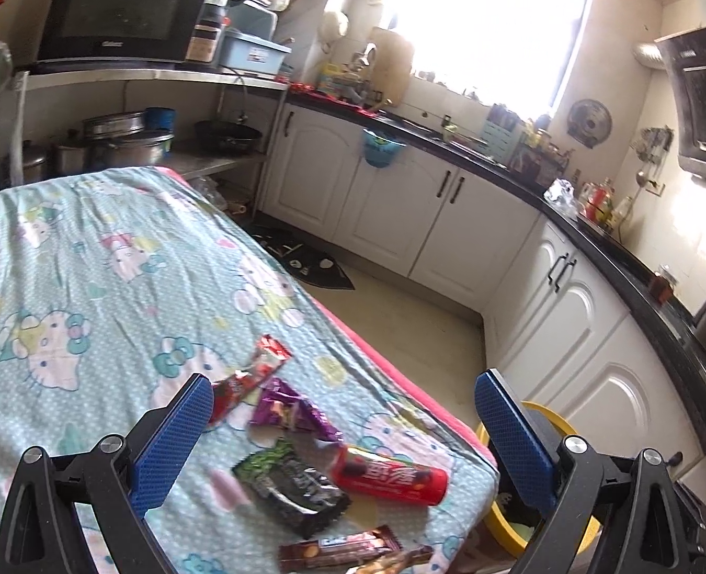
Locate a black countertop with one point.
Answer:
(617, 250)

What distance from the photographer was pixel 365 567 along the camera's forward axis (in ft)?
0.501

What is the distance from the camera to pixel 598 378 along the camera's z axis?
537 mm

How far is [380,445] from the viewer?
10.31 inches

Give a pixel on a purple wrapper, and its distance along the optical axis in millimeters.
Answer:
(291, 411), 247 millimeters

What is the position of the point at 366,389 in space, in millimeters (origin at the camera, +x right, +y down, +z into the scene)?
(14, 102, 311)

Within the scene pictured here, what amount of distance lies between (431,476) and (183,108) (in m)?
1.578

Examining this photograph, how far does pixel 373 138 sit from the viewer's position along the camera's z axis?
1.173 meters

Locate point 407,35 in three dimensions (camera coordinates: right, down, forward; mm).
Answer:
(350, -1522, 1498)

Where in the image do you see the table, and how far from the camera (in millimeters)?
(79, 250), 296 millimeters

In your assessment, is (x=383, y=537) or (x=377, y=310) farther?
(x=377, y=310)

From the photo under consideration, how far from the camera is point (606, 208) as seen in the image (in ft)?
3.993

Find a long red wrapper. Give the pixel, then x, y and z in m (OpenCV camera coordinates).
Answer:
(257, 373), at (-0.083, 0.076, 0.266)

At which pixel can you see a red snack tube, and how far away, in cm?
[388,475], 21.3 cm

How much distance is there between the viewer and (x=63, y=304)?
9.08 inches

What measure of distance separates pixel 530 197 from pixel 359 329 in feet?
3.066

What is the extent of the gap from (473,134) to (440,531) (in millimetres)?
1869

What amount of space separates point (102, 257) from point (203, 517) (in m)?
0.319

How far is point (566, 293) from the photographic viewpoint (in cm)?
83.0

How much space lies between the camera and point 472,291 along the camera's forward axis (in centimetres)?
148.8

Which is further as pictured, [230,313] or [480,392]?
[230,313]

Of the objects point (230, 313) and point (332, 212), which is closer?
point (230, 313)

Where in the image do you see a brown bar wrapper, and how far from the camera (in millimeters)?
(340, 549), 164 millimeters
